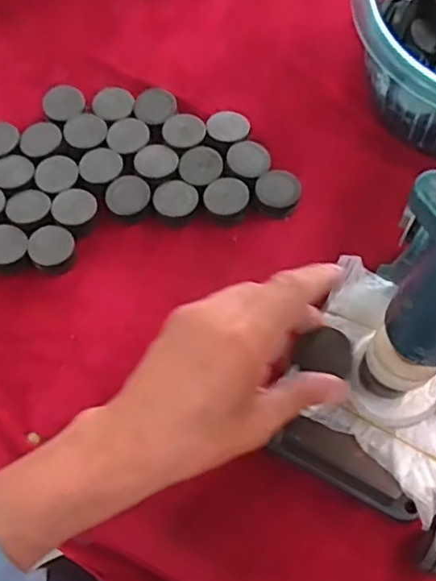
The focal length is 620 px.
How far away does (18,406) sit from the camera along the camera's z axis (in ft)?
1.354

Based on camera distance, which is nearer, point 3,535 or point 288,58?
point 3,535

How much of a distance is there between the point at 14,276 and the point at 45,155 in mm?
101

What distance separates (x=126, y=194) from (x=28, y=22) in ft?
0.675

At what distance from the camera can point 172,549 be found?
0.353 meters

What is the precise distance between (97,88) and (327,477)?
0.355m

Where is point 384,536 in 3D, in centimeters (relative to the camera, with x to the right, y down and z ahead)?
(10.2, 15.2, 37.0)

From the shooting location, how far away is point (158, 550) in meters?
0.351

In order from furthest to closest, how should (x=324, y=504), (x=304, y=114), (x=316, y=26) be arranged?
(x=316, y=26) → (x=304, y=114) → (x=324, y=504)

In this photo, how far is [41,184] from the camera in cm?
47.2

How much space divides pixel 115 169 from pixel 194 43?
15.3 centimetres

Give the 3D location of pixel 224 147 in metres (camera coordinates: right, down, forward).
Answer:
(0.004, -0.106, 0.491)

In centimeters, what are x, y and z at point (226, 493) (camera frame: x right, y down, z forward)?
(0.5, 12.5, 36.7)

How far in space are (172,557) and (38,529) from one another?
0.096 m

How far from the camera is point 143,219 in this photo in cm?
46.8

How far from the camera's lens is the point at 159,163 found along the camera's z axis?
482 millimetres

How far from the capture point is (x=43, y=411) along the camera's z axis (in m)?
0.413

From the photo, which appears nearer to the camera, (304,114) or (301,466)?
(301,466)

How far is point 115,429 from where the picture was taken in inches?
12.00

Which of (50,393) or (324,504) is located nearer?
(324,504)

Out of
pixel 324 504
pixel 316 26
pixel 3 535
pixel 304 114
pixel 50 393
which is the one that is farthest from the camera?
pixel 316 26

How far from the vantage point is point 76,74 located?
53.9 cm

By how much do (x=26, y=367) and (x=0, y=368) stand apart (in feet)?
0.061
